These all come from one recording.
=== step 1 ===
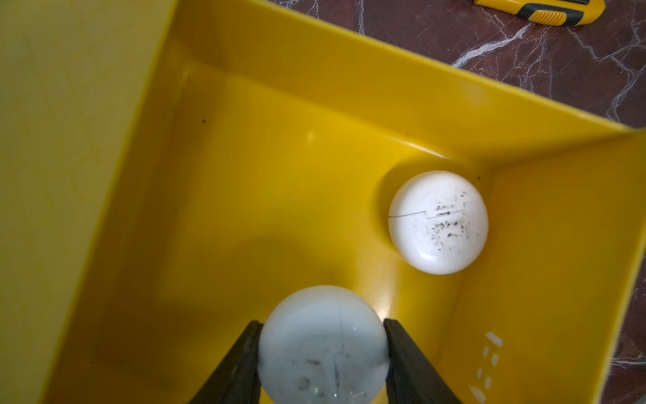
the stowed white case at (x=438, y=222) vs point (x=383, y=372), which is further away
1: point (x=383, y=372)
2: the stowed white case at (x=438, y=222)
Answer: 2
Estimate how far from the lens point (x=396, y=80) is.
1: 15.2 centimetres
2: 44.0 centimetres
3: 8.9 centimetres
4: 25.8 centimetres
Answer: 3
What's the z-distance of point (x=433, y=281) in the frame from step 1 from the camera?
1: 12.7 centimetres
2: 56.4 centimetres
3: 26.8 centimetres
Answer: 1
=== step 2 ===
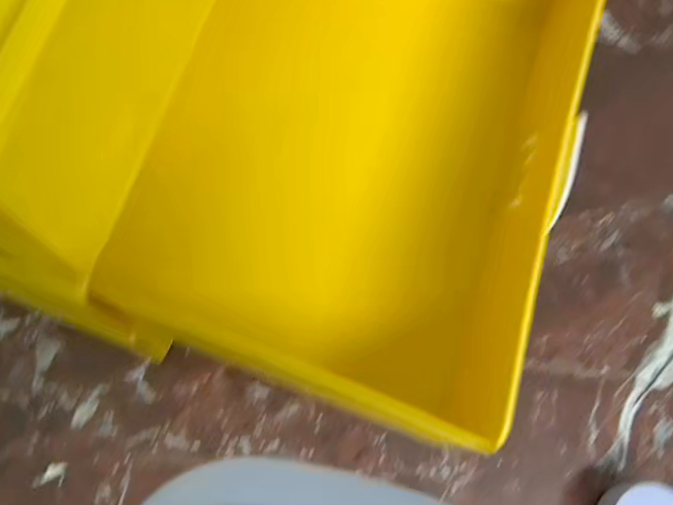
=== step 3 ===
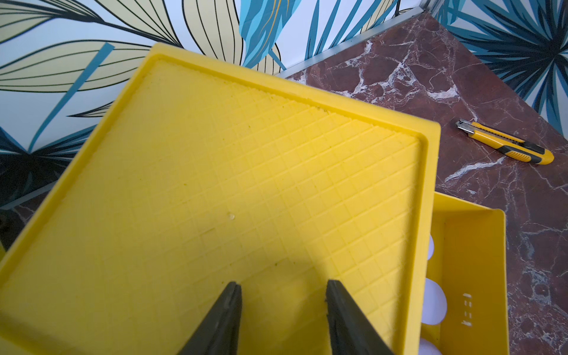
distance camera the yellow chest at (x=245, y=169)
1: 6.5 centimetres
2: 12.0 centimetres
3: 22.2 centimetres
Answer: 2
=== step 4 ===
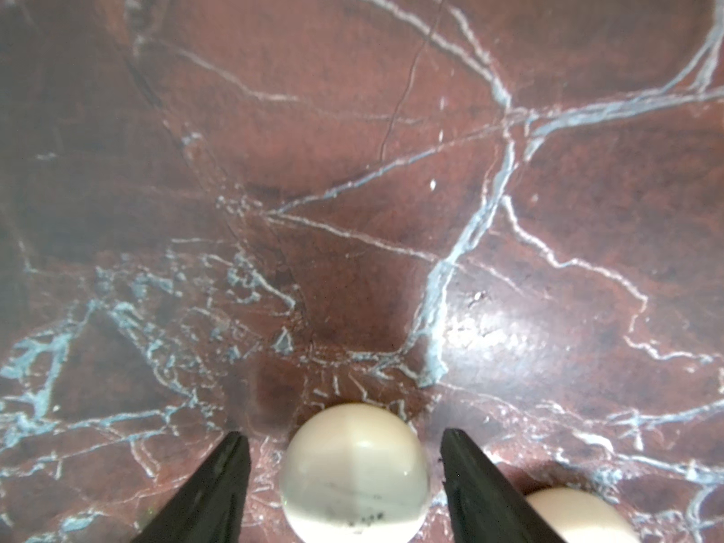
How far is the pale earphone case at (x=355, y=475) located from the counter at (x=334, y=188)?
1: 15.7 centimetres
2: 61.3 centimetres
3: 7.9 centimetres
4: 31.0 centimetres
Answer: 3
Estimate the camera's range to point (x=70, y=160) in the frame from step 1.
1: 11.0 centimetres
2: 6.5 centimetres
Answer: 2
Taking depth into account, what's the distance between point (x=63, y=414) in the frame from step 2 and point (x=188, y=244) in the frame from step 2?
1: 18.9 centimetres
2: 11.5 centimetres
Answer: 2
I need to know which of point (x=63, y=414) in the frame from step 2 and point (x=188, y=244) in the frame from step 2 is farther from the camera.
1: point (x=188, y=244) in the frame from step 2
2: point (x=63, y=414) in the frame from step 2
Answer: 2
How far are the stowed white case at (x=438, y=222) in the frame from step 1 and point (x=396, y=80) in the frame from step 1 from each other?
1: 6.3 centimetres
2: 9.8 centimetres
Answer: 1
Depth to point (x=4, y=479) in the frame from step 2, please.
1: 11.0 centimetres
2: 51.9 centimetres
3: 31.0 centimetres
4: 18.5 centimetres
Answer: 3
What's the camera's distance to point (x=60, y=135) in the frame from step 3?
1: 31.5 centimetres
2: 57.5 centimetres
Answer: 1
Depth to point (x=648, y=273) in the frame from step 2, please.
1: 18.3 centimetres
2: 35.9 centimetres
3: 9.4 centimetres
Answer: 2
